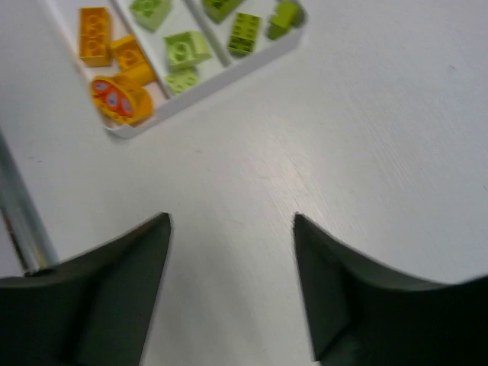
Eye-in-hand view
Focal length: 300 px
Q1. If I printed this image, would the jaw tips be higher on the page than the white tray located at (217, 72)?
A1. No.

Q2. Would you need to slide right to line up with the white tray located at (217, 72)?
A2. no

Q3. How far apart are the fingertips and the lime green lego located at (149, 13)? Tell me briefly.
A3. It's 32.6 centimetres.

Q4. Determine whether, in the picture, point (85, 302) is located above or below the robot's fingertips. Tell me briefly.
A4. Point (85, 302) appears below the robot's fingertips in the picture.

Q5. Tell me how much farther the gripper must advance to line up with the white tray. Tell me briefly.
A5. Roughly 26.0 centimetres ahead of the tips.

